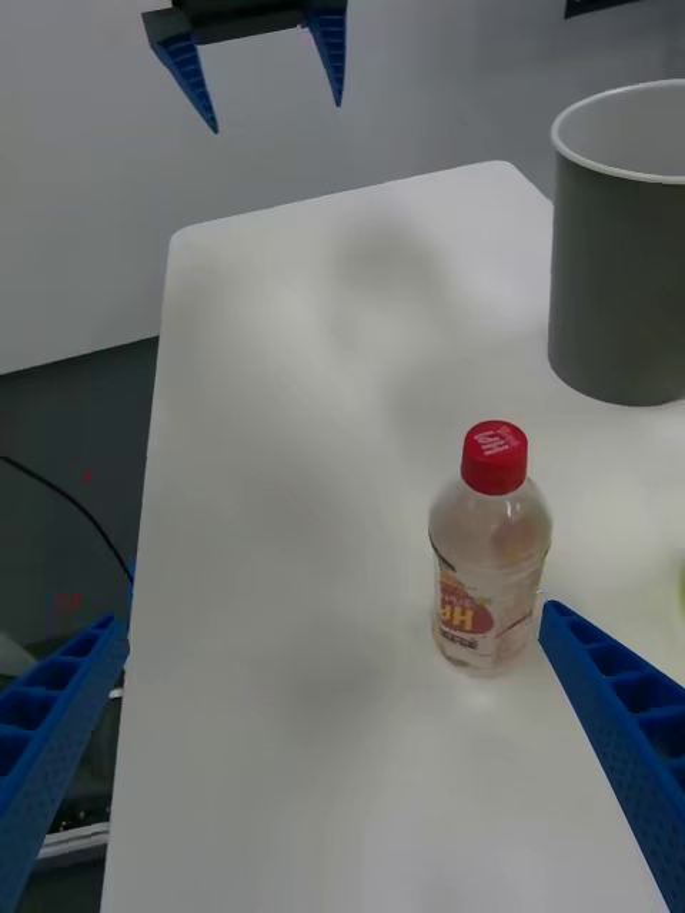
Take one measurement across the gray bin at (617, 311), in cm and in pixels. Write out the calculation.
True span: about 28.4 cm
Endpoints: (616, 90), (616, 403)
Apparent span = 403 - 90 = 313 px
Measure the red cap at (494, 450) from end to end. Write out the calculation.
True span: about 3.5 cm
Endpoints: (494, 421), (494, 494)
Apparent span = 494 - 421 = 73 px
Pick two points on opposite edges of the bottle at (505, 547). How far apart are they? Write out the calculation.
True span: about 6.1 cm
Endpoints: (433, 547), (548, 547)
Apparent span = 548 - 433 = 115 px
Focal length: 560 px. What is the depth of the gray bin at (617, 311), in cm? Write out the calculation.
Depth = focal length * true span / apparent span = 560 * 28.4 / 313 = 50.8 cm
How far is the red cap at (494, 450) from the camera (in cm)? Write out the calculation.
Depth = focal length * true span / apparent span = 560 * 3.5 / 73 = 26.8 cm
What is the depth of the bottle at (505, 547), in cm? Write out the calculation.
Depth = focal length * true span / apparent span = 560 * 6.1 / 115 = 29.7 cm
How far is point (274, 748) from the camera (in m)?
0.383
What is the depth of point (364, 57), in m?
1.544
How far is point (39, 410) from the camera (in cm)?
201.9
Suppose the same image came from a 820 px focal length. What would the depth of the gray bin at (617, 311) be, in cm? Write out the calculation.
Depth = focal length * true span / apparent span = 820 * 28.4 / 313 = 74.4 cm
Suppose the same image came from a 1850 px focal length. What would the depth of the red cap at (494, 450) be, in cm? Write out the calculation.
Depth = focal length * true span / apparent span = 1850 * 3.5 / 73 = 88.7 cm
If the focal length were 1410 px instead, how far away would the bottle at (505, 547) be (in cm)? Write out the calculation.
Depth = focal length * true span / apparent span = 1410 * 6.1 / 115 = 74.8 cm
